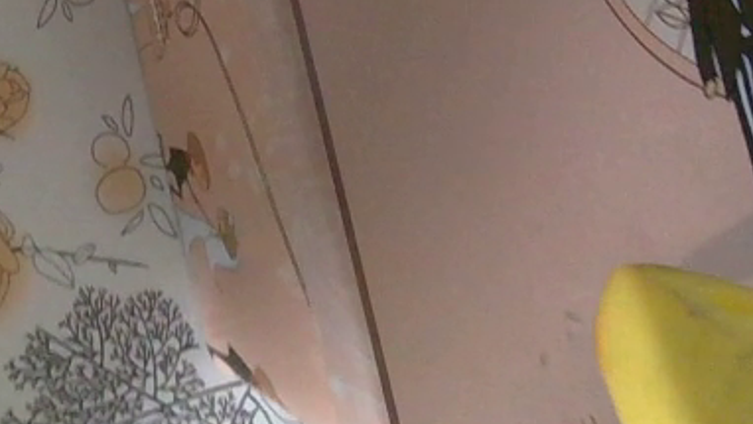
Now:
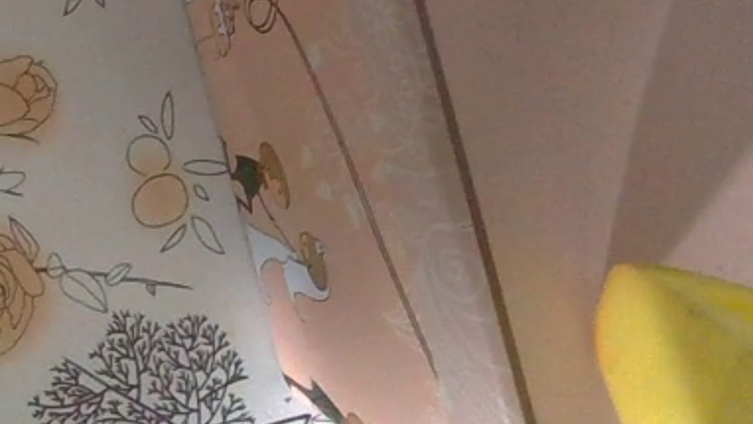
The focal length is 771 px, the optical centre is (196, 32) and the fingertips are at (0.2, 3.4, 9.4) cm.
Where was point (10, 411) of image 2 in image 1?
out of view
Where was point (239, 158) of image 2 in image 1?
[172, 150]
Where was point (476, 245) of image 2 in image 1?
[335, 198]
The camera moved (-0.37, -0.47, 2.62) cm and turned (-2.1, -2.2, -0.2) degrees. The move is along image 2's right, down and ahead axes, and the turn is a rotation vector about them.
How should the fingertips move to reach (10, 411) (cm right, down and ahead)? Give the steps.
In image 1: out of view, so can't triangulate
Estimated depth ≈ 15.3 cm
Right of the camera = (x - centre x) · depth / focal length = (10 - 196) · 15.3 / 771 = -3.7 cm
Down from the camera = (y - centre y) · depth / focal length = (411 - 32) · 15.3 / 771 = 7.5 cm
From the fingertips = (right, down, depth) - fingertips = (-3.7, 7.5, 15.3) - (0.2, 3.4, 9.4) = (-3.9, 4.1, 5.9) cm
Is that point where the fingertips would close? no
